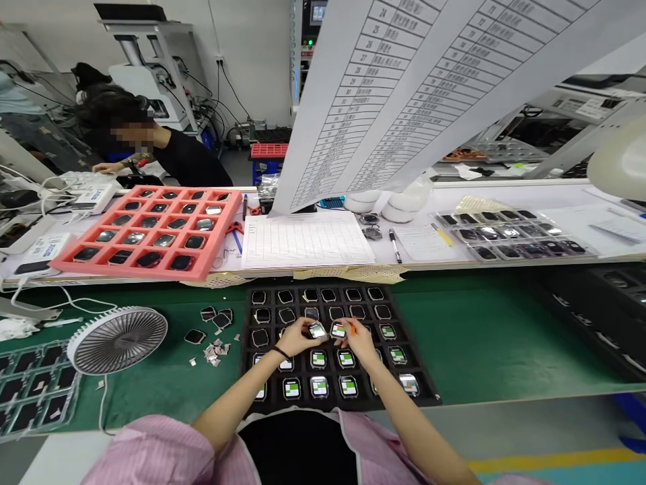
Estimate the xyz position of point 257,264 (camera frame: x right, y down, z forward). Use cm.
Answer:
(-14.6, 6.5, 46.0)

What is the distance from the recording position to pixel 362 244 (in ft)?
1.771

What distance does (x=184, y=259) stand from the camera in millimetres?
412

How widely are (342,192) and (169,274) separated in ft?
1.267

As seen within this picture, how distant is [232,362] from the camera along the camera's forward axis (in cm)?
51.4

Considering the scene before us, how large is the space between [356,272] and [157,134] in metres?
1.161

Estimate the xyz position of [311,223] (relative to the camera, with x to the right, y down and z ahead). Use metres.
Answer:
(-0.035, -0.068, 0.574)

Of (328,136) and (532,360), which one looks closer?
(328,136)

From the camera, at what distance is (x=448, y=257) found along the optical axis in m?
0.546

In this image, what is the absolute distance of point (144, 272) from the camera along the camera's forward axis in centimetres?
38.1

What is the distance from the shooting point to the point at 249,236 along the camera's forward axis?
1.690ft

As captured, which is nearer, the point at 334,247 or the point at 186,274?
the point at 186,274

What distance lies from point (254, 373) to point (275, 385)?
0.510 ft

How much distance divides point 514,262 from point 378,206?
35.2 centimetres

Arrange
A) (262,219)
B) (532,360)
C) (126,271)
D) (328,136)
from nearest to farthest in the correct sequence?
(328,136) → (126,271) → (262,219) → (532,360)

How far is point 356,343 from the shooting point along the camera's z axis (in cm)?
45.3

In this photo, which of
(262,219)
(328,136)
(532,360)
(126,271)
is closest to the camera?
(328,136)

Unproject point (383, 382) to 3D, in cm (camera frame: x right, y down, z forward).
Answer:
(10.4, 32.6, 39.4)

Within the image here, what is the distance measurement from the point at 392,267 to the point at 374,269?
0.041m

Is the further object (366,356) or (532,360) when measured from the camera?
(532,360)

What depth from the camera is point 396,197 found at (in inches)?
22.99

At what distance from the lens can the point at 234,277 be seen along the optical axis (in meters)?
0.471

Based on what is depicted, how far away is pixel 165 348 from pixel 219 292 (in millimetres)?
237
